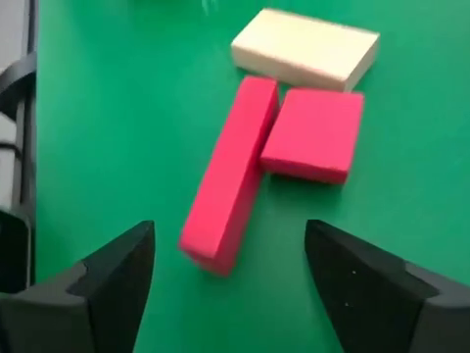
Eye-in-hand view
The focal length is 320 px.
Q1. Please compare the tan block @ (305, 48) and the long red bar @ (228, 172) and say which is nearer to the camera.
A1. long red bar

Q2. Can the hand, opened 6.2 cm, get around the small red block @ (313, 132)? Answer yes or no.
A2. yes

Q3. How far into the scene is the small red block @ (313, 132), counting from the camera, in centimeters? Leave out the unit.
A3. 11.7

